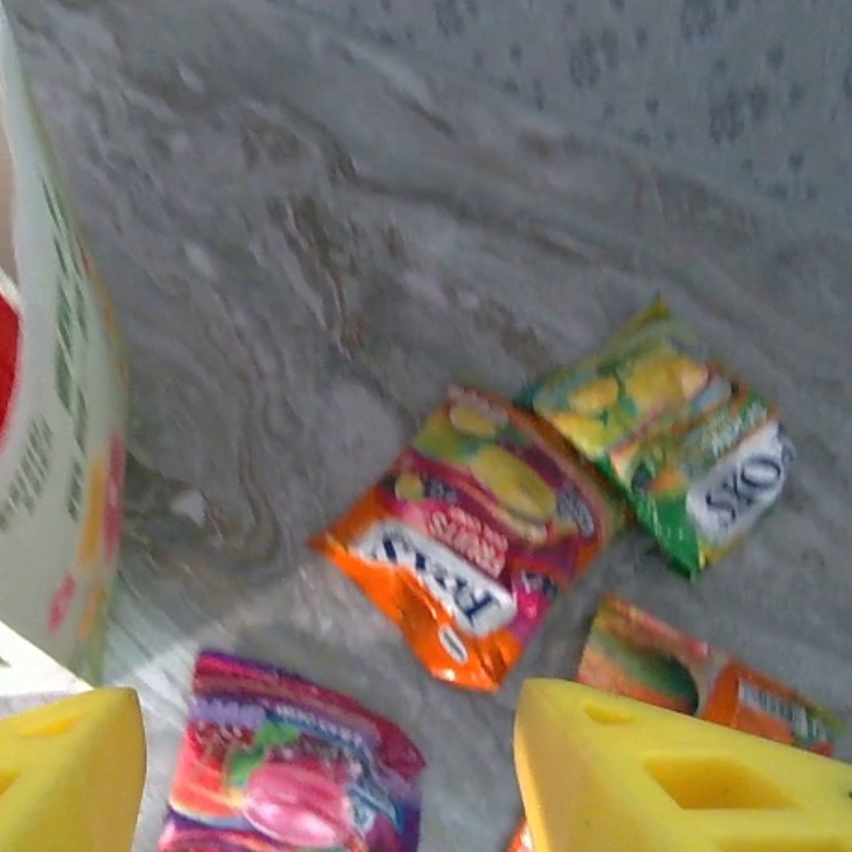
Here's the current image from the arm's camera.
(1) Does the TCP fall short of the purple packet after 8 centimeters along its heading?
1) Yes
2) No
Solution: 1
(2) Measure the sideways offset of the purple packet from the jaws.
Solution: 1.8 centimeters left.
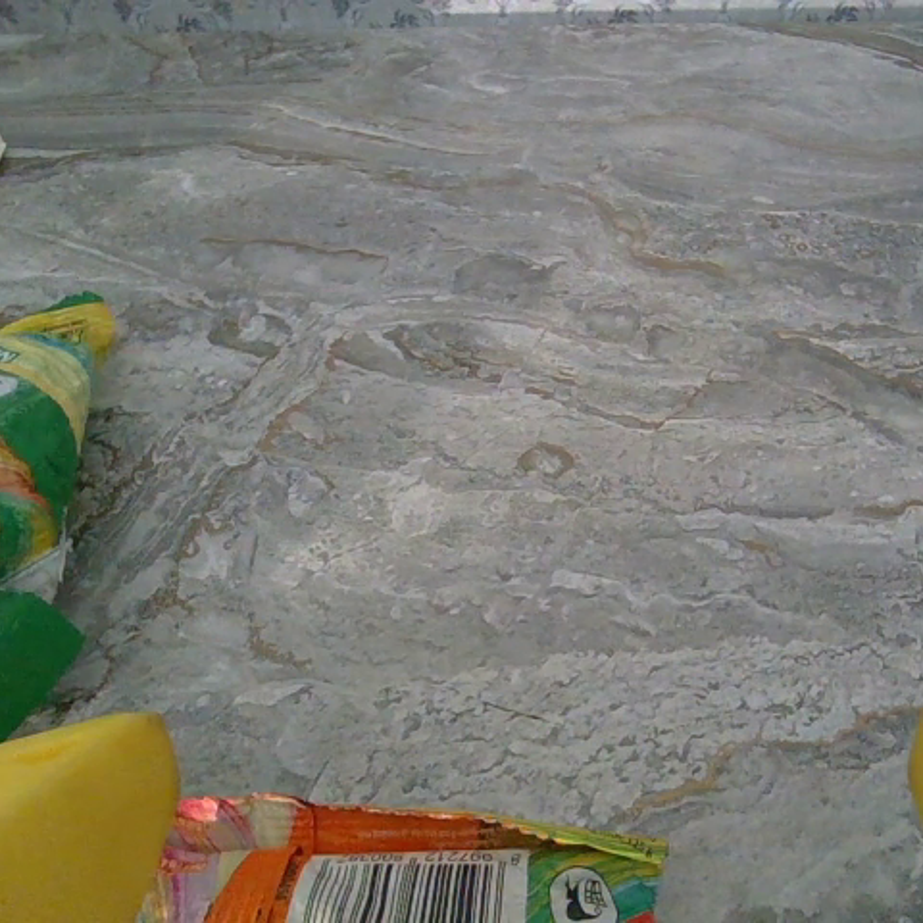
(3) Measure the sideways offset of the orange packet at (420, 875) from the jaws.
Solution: 1.9 centimeters left.
